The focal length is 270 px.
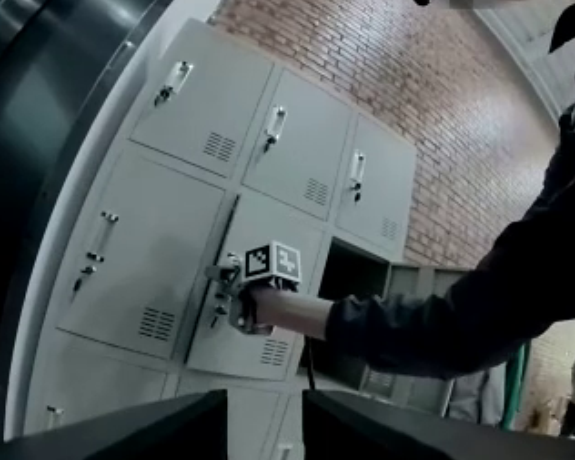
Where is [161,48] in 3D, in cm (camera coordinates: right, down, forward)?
(-34.8, -52.6, 67.2)

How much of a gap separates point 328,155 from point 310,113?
5.56 inches

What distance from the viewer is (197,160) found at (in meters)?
0.643

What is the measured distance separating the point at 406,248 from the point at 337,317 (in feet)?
4.305

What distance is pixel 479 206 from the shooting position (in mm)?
2040

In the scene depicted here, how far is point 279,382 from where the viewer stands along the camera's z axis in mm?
641

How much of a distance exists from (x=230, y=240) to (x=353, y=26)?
1.911 metres

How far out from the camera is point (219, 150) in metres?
0.672

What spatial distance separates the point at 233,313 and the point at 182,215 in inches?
10.84

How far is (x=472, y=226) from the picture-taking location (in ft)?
6.358

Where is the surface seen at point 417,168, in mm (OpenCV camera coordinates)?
(844, -413, 1708)

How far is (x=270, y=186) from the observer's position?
71.8 centimetres

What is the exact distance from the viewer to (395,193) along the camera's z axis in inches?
36.51

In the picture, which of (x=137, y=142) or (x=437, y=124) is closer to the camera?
(x=137, y=142)

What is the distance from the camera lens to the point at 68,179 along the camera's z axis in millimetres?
515

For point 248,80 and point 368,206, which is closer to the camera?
point 248,80

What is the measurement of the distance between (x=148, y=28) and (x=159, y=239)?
1.577 feet

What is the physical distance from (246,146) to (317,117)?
0.873 feet

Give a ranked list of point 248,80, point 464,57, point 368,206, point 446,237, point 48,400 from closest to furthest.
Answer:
point 48,400 → point 248,80 → point 368,206 → point 446,237 → point 464,57

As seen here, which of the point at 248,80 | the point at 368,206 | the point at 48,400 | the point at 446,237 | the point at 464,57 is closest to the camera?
the point at 48,400

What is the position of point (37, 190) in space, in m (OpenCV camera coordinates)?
(-0.389, -0.074, 0.338)

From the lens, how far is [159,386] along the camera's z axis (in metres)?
0.516

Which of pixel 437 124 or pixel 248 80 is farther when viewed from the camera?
pixel 437 124
